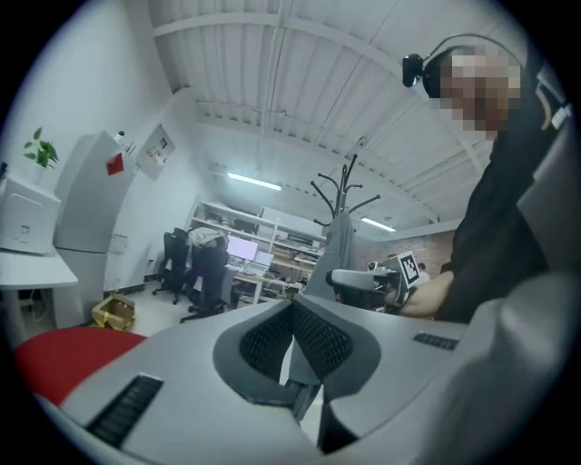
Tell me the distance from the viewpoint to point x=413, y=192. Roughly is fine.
About 213 centimetres.
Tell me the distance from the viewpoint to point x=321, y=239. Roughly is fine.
About 332 centimetres.
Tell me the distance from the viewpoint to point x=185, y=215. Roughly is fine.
About 235 centimetres.
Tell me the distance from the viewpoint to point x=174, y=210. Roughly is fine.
About 192 centimetres.
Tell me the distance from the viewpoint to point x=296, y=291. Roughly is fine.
About 290 centimetres.
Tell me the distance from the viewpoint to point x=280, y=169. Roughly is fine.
About 267 centimetres.
